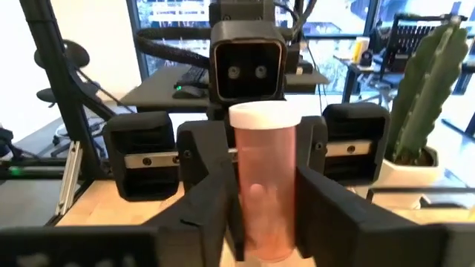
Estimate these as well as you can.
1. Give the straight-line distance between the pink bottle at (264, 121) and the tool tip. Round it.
About 4 cm
